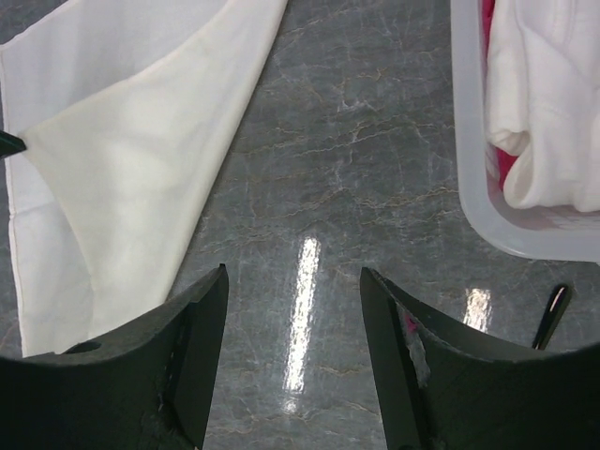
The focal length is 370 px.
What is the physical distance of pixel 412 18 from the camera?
0.31 metres

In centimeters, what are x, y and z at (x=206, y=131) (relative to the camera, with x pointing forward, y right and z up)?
(38.1, -9.5, 9.8)

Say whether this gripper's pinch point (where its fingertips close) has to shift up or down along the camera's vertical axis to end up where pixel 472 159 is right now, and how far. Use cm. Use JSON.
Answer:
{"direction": "up", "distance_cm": 5.6}

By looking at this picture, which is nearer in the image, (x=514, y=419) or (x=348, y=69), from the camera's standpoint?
(x=514, y=419)

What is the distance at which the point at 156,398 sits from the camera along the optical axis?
0.246 feet

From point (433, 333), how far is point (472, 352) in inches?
0.55

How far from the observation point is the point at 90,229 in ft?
1.42

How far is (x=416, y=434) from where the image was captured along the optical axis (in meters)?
0.08

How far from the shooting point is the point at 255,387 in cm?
34.8

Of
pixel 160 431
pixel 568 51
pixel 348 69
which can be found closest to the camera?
pixel 160 431

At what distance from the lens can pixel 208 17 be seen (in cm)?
38.6

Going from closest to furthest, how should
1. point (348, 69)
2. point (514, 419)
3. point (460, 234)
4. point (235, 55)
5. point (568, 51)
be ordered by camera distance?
1. point (514, 419)
2. point (568, 51)
3. point (460, 234)
4. point (348, 69)
5. point (235, 55)

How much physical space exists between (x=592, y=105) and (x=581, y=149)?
22 mm

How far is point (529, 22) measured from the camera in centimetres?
18.8

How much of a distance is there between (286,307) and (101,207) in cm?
25.5

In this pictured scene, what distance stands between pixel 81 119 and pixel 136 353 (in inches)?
18.45

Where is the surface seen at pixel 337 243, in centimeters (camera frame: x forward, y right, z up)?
(32.6, 3.5, -1.5)

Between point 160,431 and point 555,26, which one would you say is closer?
point 160,431

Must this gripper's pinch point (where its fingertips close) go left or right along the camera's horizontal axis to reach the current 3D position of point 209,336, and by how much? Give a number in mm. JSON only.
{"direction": "left", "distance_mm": 27}

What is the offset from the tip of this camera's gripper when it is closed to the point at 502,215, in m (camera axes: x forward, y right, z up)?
(0.042, 0.109, 0.026)

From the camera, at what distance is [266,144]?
14.00 inches

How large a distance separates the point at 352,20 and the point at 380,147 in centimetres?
12.2

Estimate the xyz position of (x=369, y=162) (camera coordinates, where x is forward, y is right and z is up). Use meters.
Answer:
(0.320, 0.062, 0.055)

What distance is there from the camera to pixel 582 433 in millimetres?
39

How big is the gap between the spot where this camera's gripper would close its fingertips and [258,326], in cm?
21.8

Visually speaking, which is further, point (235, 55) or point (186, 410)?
point (235, 55)

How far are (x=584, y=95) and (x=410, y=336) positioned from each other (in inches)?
6.95
